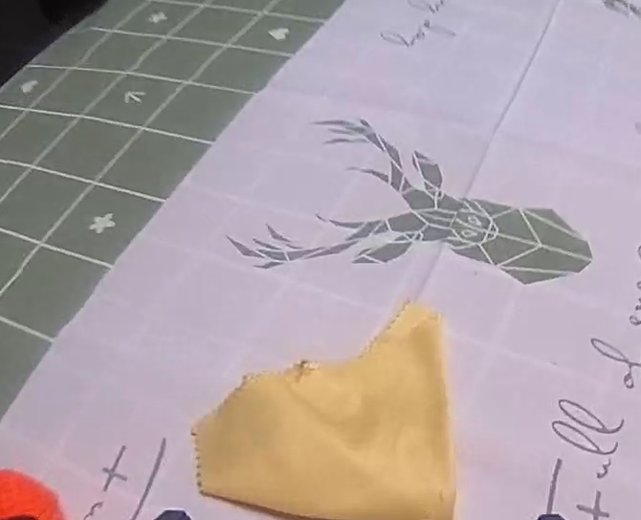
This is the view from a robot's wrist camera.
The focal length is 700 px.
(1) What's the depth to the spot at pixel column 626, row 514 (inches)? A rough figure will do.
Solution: Approximately 9 in.
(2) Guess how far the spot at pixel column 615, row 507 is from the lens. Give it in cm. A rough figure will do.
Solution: Approximately 23 cm.
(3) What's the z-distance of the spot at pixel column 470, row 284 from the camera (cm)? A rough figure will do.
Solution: Approximately 30 cm.
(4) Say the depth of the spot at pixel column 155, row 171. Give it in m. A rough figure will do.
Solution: Approximately 0.38 m.
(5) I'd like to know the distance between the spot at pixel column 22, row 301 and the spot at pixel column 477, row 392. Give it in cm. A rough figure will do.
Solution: Approximately 21 cm.
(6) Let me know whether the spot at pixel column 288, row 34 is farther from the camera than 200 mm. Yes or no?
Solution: Yes.
